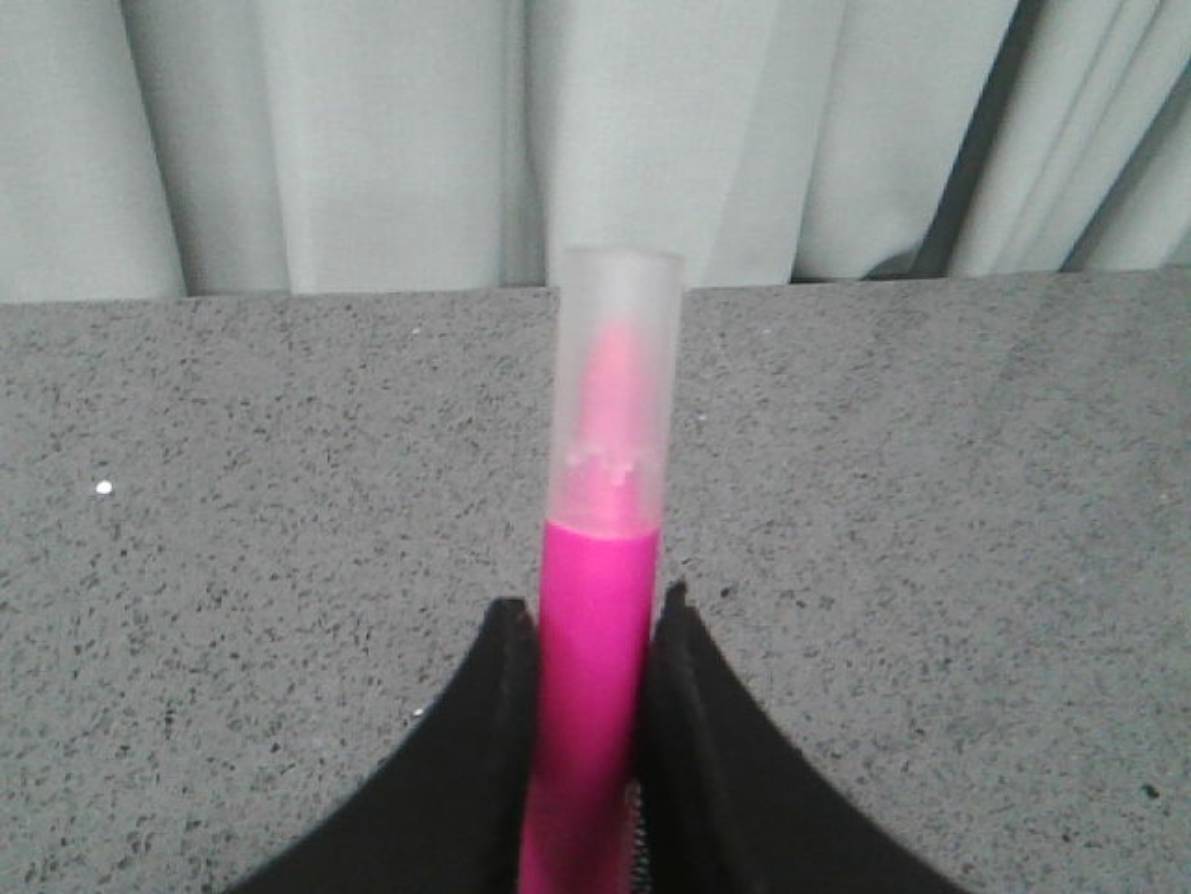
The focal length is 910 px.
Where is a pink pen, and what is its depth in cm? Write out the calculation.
Position in the image: (622, 297)
Endpoints: (543, 569), (654, 578)
Apparent size = √((654 - 543)² + (578 - 569)²) = 111 px
True size ≈ 1.2 cm
Depth = focal length · true size / apparent size = 910 · 1.2 / 111 = 9.8 cm
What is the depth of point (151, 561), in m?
0.280
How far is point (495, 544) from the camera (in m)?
0.307
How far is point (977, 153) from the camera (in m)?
0.485
